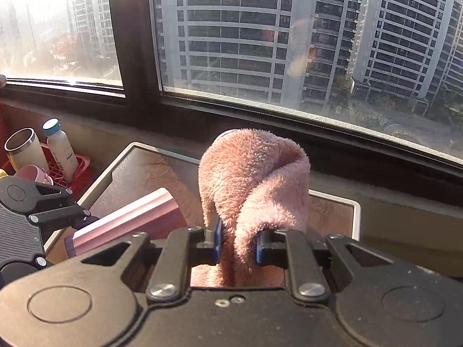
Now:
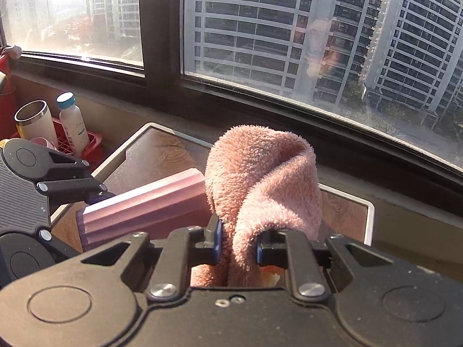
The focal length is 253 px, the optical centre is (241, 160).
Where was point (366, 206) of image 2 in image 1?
[352, 206]
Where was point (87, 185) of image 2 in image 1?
[73, 212]
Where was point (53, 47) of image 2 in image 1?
[36, 72]
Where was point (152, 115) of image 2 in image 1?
[135, 134]
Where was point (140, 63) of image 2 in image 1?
[120, 83]
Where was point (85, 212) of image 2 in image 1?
[75, 237]
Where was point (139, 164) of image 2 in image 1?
[126, 184]
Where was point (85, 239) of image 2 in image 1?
hidden
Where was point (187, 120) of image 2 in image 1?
[169, 136]
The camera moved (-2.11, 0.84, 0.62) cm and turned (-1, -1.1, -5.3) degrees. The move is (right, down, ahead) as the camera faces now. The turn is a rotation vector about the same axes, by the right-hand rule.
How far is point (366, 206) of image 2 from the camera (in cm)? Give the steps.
Match in image 1: (352, 206)
Lens distortion: too large to triangulate
Depth by eye ≈ 33.7 cm
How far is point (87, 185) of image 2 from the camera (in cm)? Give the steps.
Match in image 1: (73, 212)
Lens distortion: too large to triangulate
Depth by eye ≈ 16.6 cm
